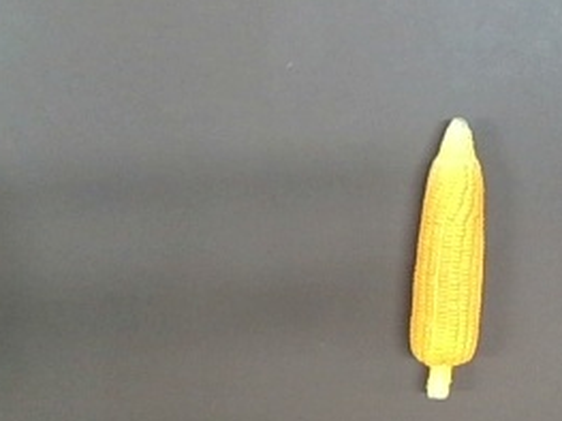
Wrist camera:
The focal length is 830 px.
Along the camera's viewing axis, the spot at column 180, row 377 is 674 mm out.
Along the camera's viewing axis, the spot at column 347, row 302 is 642 mm out.
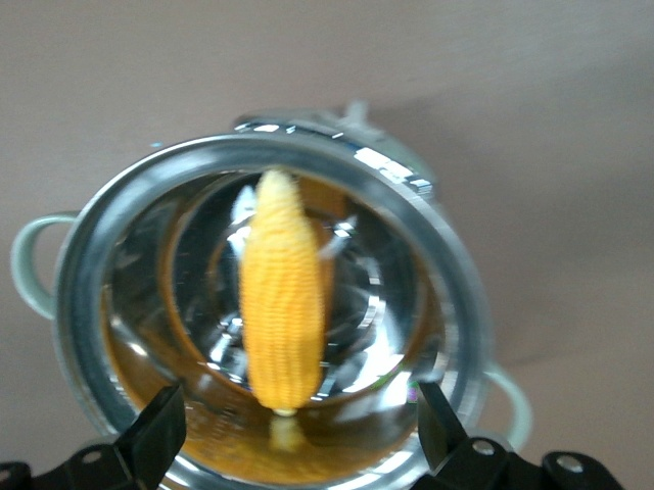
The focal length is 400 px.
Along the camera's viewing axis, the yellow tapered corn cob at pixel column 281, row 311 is 210 mm out.
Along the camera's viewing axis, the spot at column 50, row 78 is 322 mm out.
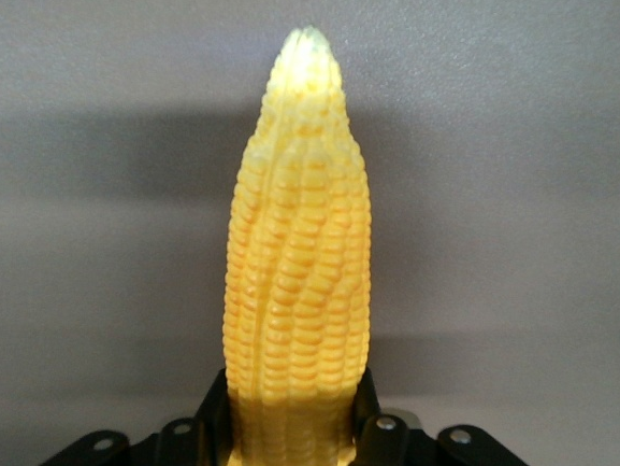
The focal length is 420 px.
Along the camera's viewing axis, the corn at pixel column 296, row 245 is 111 mm out.
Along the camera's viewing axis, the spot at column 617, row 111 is 134 mm out.
